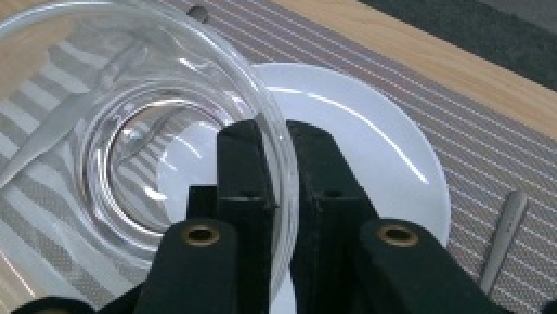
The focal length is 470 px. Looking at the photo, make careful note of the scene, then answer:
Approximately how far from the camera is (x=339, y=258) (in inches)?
3.25

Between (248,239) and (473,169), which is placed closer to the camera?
(248,239)

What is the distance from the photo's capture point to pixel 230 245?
0.070m

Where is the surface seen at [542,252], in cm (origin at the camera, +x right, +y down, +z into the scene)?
(17.0, 6.1, 32.8)

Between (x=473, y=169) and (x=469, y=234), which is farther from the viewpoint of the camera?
(x=473, y=169)

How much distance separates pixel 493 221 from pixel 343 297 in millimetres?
284

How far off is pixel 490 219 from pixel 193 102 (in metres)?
0.257

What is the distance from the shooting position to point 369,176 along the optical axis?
33.6cm

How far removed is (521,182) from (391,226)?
12.49 inches

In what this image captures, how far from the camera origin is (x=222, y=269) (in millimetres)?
65

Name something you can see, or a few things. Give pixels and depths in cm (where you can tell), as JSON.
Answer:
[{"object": "plate", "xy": [393, 157], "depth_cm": 34.2}, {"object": "bowl", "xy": [96, 185]}]

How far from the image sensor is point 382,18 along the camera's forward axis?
0.433 m

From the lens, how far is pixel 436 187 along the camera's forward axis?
0.325m

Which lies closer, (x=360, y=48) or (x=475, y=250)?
(x=475, y=250)

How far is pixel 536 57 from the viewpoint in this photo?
1.271m

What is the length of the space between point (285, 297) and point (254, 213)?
8.51 inches

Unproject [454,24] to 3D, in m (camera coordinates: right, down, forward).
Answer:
(0.470, -0.359, 1.305)

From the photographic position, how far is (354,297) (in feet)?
0.266
